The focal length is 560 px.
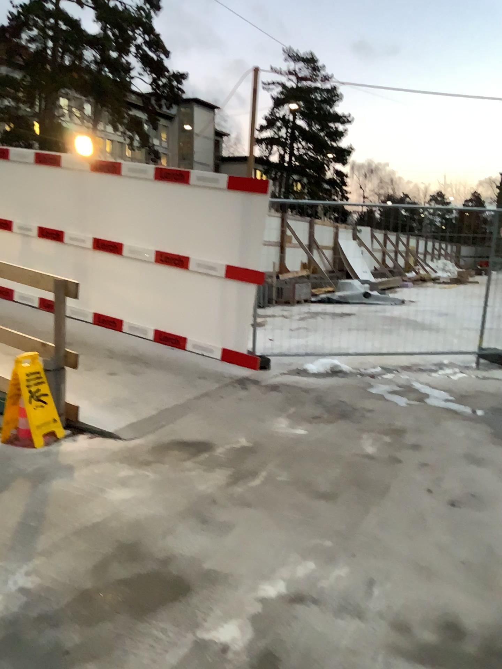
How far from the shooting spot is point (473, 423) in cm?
484

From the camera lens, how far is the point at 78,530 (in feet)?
9.12

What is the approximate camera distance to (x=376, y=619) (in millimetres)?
2248

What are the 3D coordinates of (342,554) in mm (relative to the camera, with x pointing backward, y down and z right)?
(-2703, 1105, 451)

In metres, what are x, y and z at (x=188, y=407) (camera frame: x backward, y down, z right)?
(-4.86, 0.70, -0.54)

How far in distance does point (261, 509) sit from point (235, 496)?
0.69ft

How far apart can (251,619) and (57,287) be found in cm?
273

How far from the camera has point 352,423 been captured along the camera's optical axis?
15.5ft

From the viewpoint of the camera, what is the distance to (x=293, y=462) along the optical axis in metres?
3.81

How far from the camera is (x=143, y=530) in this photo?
2.81 metres

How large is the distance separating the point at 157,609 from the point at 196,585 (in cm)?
22

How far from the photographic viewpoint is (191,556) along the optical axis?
2.61 metres

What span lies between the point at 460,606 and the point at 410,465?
1516 millimetres

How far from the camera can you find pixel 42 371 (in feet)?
14.3

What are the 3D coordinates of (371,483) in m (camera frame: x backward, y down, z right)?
(-3.53, 0.99, 0.77)

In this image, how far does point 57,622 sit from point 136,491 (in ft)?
3.74

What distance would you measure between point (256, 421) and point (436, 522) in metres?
1.88

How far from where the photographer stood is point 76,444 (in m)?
3.91
